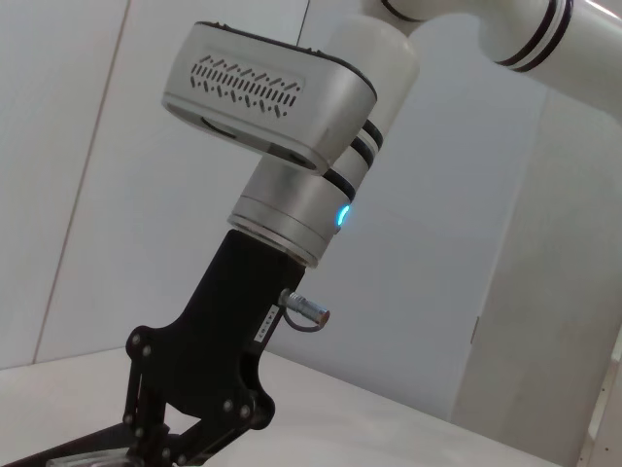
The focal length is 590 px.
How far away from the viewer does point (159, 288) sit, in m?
0.816 metres
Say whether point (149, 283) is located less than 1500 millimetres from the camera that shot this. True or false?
True
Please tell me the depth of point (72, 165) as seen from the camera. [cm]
59.9 centimetres
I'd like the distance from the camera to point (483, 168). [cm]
89.6 centimetres
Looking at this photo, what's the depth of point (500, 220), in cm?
89.5 centimetres
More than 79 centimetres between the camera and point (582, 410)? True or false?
True
